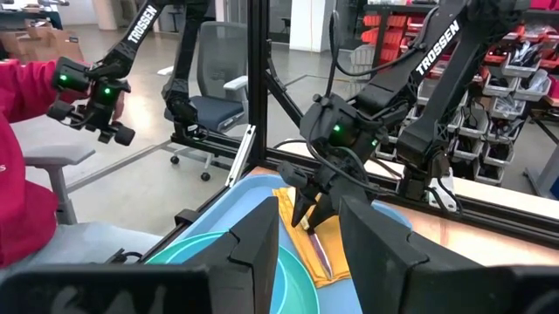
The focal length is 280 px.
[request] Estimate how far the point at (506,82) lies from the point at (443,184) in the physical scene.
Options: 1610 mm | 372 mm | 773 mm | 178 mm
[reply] 1610 mm
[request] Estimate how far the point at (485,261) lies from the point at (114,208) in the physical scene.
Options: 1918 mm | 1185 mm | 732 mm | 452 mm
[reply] 1918 mm
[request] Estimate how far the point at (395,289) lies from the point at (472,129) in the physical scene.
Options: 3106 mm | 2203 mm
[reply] 2203 mm
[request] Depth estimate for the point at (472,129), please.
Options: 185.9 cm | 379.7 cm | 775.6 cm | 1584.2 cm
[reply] 185.9 cm
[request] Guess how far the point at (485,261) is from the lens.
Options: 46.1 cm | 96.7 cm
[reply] 46.1 cm
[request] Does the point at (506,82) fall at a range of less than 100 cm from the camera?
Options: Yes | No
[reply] No
